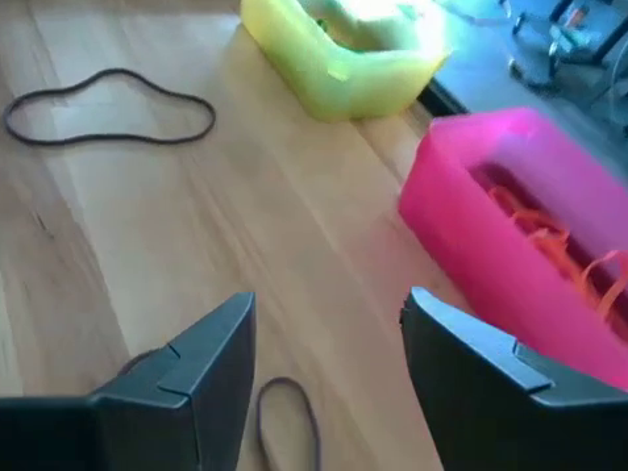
### Where the pink basket located at x=500, y=144 is the reference, is the yellow basket located at x=362, y=57 right or left of it in the photo?
left

### vertically in the picture, does the pink basket located at x=500, y=144 go down or up to reach the yellow basket located at x=362, y=57?
up

### Can you tell me whether moving the gripper 0.5 metres forward would leave its fingertips short of the pink basket located at x=500, y=144?
no

